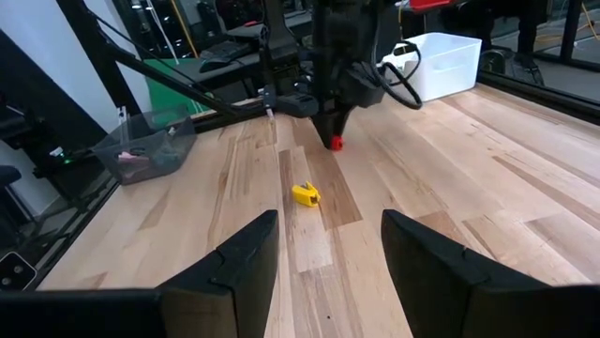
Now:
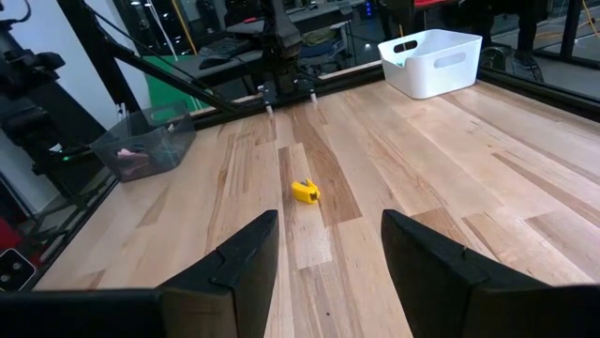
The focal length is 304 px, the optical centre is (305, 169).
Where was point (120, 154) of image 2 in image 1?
[121, 157]
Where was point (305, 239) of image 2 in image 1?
[305, 243]
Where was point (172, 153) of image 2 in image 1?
[172, 156]
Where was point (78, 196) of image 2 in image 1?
[78, 199]
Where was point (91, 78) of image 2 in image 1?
[92, 81]
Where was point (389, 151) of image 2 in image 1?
[389, 154]
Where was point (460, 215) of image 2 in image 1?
[461, 218]
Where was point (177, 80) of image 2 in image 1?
[178, 83]
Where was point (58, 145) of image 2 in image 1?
[59, 149]
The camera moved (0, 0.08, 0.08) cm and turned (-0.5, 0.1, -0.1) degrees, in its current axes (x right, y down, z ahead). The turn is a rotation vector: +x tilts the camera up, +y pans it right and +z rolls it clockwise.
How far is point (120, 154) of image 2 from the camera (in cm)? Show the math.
Same point in image 1: (121, 157)
Lens distortion: small
With the camera's turn undone = (121, 157) rotated by (0.5, -0.1, 0.1) degrees = (120, 154)
Parallax in x = 120 - 120 = 0 px, too small to triangulate
Depth ≈ 54.5 cm
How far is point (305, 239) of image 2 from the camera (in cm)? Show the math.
Same point in image 1: (305, 243)
Lens distortion: small
With the camera's turn undone = (305, 243) rotated by (0.5, -0.1, 0.1) degrees = (304, 240)
Parallax in x = 304 - 305 = -1 px, too small to triangulate
Depth ≈ 32.4 cm
